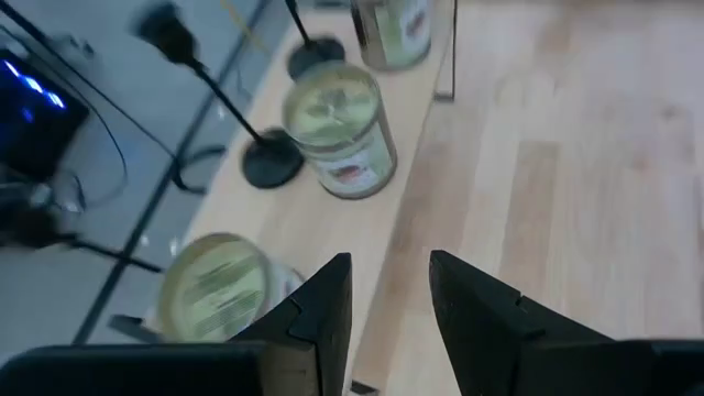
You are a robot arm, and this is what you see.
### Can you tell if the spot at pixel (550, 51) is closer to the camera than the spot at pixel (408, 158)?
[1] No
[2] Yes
[1] No

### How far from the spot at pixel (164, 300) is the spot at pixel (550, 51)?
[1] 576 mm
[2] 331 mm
[1] 576 mm

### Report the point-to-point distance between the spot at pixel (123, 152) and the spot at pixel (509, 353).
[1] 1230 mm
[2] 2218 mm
[2] 2218 mm

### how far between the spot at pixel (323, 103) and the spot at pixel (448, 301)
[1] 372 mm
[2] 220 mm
[2] 220 mm

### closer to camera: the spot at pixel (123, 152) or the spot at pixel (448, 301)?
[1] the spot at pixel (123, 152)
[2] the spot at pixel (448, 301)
[2] the spot at pixel (448, 301)

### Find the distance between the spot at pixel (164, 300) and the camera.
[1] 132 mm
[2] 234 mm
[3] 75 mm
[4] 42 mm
[2] 234 mm

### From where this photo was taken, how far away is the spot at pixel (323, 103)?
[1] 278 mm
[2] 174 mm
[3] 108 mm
[1] 278 mm

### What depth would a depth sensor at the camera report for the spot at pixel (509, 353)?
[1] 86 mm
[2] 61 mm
[2] 61 mm

